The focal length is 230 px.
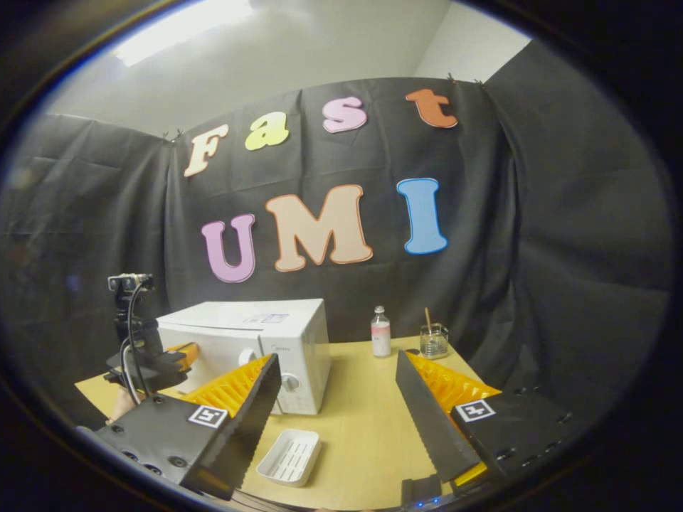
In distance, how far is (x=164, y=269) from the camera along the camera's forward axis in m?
0.948

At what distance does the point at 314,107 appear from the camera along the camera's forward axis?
32.30 inches

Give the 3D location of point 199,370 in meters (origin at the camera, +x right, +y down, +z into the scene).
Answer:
(-0.317, 0.290, 0.377)

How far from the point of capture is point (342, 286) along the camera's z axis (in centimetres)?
80.9

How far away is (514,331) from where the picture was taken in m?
0.703

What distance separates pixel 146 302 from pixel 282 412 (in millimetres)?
969

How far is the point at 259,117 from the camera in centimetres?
86.4

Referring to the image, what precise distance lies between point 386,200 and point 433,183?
0.200 meters

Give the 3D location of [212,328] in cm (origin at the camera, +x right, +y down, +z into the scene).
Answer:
(-26.7, 17.1, 39.7)

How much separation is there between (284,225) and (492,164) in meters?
0.870

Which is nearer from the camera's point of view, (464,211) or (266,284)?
(464,211)

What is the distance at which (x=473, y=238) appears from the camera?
0.736m

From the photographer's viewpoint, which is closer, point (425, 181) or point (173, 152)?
point (425, 181)

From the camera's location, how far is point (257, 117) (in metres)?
0.866

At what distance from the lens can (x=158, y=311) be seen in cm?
87.2

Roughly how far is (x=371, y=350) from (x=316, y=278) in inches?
13.85

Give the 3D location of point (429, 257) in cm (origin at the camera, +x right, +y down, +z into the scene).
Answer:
(31.4, 0.6, 77.3)

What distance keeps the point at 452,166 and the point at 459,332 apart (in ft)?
2.404

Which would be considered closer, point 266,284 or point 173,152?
point 266,284

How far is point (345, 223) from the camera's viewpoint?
0.797 m

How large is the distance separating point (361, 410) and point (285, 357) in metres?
0.233
